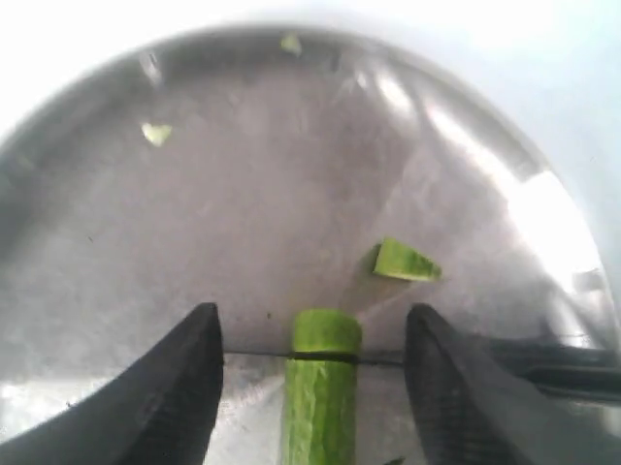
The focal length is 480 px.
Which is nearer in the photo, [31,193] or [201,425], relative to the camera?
[201,425]

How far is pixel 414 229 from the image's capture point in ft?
0.659

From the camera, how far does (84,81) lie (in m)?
0.178

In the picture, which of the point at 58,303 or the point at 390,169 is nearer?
the point at 58,303

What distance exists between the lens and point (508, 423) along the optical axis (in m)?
0.069

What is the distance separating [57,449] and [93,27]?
7.05 inches

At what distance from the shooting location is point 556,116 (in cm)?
22.6

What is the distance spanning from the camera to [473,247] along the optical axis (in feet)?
0.663

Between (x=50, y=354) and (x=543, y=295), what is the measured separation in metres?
0.192

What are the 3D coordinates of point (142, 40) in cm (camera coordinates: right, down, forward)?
(-6.8, -7.0, 19.8)

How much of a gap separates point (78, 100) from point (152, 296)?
0.078m

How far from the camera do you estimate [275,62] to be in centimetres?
19.4

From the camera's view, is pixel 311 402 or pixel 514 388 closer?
pixel 514 388

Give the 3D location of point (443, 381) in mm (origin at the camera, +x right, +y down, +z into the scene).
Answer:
(26, 32, 91)

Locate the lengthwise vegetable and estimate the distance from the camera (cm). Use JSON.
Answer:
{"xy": [320, 397], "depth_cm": 15.9}

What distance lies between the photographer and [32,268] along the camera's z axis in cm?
17.4

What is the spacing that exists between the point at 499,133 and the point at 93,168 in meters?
0.163

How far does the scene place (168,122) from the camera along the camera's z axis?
0.190 metres
